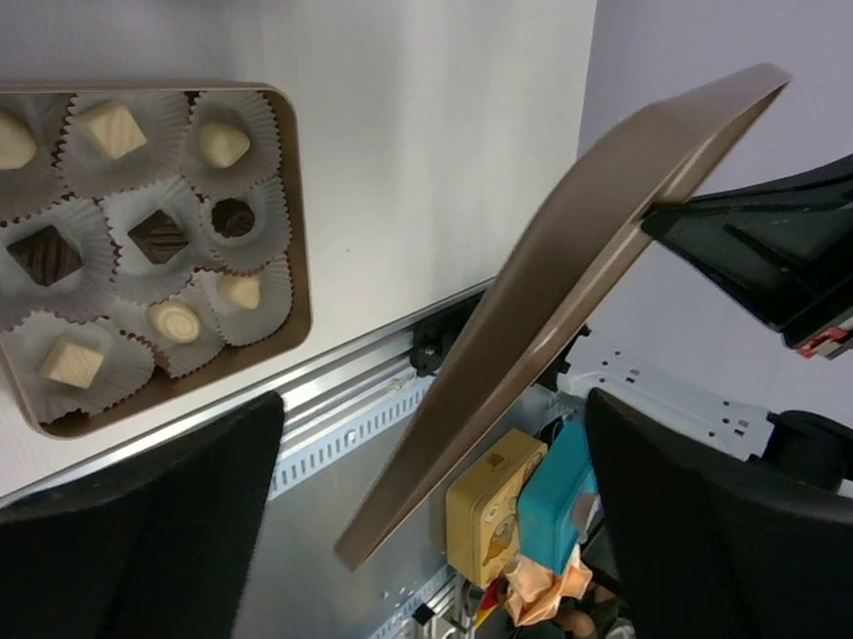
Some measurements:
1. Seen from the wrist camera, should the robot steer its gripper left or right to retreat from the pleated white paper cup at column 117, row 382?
Right
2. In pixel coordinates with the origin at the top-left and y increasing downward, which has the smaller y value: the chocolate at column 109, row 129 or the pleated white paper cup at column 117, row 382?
The chocolate
